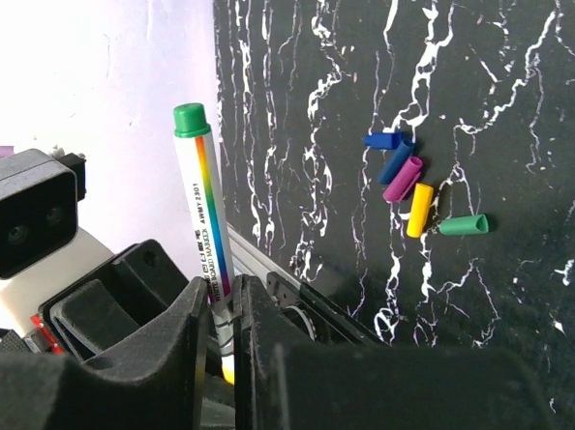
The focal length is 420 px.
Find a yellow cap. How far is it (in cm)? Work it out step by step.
Pixel: (424, 190)
Edge pixels: (414, 238), (425, 185)
Size in pixels = √((425 − 414)² + (238 − 185)²) = 54 px
True size ≈ 4.2 cm
Depth = focal length × true size ÷ size in pixels = 420 × 4.2 ÷ 54 = 32.7 cm
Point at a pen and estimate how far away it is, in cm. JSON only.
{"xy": [193, 129], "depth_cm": 11.5}
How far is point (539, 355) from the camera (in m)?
0.260
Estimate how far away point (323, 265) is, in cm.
46.1
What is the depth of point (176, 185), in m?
0.684
